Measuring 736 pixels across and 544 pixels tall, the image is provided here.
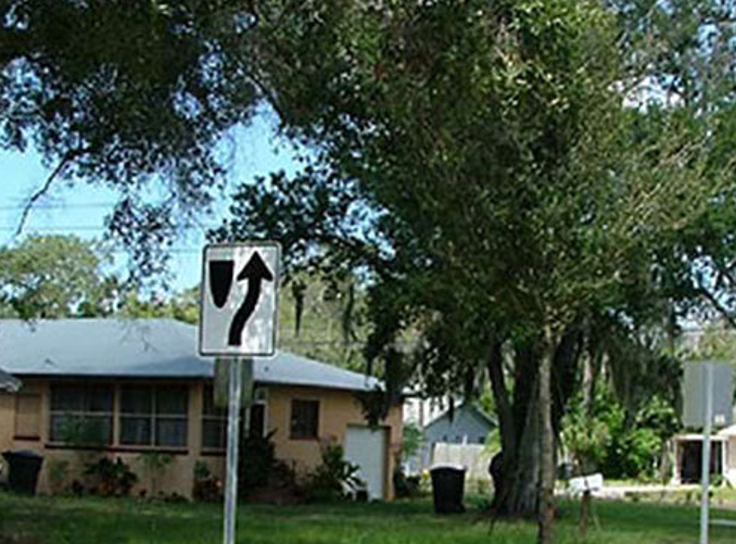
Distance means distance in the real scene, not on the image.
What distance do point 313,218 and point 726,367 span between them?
14.3 meters

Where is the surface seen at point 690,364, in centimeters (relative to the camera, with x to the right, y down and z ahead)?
(383, 109, 1703)

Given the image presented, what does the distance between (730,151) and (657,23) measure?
10.1 feet

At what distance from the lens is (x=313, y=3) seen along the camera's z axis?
1210 centimetres

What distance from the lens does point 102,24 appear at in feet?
49.3

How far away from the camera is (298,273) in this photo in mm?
31684

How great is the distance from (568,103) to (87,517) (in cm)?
1670

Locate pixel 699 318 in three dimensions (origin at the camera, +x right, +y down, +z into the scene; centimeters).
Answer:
(705, 96, 3056)

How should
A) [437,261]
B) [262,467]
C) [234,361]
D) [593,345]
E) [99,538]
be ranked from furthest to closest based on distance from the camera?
1. [262,467]
2. [593,345]
3. [99,538]
4. [437,261]
5. [234,361]

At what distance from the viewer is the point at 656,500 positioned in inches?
1951

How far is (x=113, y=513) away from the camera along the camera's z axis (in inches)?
1104

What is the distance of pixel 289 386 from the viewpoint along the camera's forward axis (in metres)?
37.8

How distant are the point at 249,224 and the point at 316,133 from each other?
421 inches

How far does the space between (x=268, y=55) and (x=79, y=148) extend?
6579 mm

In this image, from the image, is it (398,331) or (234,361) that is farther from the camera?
(398,331)

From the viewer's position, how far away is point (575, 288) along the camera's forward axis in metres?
12.4

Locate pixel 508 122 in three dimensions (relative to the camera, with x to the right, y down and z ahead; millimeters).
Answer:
(1159, -1223, 12022)

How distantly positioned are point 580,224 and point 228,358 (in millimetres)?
3262

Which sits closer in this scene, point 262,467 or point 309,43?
point 309,43

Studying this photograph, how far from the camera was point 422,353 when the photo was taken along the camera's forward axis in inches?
1297

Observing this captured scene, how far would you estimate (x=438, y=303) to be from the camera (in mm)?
23716

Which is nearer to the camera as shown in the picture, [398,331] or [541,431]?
[541,431]

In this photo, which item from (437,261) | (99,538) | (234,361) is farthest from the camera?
(99,538)
